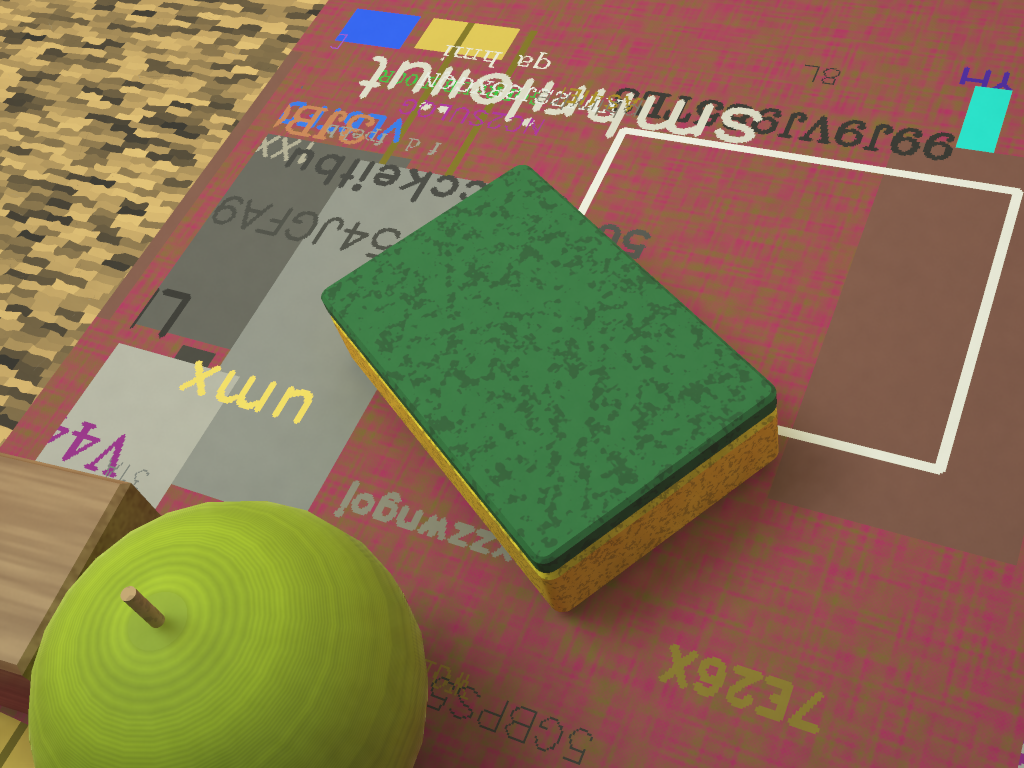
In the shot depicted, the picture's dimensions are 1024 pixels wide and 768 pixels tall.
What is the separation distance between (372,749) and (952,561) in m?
0.120

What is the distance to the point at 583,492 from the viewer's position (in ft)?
0.759

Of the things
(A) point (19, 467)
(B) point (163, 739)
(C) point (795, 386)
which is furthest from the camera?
(C) point (795, 386)

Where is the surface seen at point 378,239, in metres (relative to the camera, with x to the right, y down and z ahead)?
(-0.036, -0.039, 0.318)

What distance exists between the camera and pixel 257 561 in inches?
7.69

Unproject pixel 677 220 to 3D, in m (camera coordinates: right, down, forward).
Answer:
(0.042, -0.041, 0.301)

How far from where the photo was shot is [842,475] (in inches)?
9.86

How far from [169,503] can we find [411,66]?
154 mm

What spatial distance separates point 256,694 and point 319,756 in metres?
0.014

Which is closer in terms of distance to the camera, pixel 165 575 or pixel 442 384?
pixel 165 575

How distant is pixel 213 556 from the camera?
0.195 metres

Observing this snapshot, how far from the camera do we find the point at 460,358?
0.842ft

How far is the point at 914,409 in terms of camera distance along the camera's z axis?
0.256 metres

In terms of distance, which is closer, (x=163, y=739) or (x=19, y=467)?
(x=163, y=739)

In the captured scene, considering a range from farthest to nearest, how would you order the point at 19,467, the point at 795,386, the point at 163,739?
the point at 795,386, the point at 19,467, the point at 163,739

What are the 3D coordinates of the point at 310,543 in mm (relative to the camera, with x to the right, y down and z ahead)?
(-35, 27, 203)

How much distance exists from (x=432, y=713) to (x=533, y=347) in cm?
7.9

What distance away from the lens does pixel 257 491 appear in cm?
27.9

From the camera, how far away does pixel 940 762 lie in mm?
214

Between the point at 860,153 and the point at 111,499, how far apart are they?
19.8 centimetres

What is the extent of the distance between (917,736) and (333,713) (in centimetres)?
10.8

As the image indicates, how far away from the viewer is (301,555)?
0.199m
